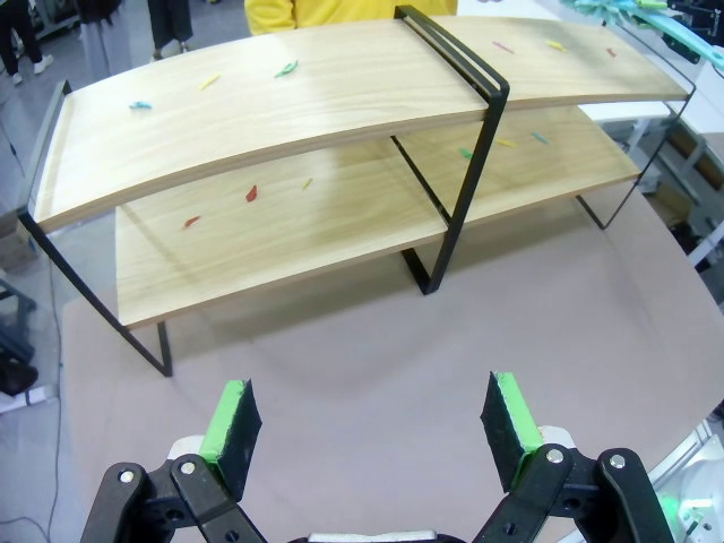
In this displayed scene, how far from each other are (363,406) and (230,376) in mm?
188

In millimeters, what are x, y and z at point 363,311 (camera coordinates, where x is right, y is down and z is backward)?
(3, 50, -600)

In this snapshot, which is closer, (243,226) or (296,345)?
(243,226)

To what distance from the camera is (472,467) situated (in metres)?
0.490

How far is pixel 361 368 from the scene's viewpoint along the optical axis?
556mm

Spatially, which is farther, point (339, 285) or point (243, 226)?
point (339, 285)

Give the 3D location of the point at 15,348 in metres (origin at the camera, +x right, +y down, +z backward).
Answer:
(-1.415, 0.292, -1.228)

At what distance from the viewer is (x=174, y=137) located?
29.2 cm

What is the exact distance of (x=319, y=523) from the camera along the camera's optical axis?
446 mm

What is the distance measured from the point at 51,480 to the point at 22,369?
47.5cm

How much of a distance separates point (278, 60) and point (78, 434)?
1.844 ft

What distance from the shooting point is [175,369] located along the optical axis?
0.535 m

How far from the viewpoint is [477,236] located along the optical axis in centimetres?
68.1

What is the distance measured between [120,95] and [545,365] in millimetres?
648

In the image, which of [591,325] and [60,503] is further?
[60,503]

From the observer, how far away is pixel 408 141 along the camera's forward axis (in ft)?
1.852

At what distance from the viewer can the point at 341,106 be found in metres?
0.316
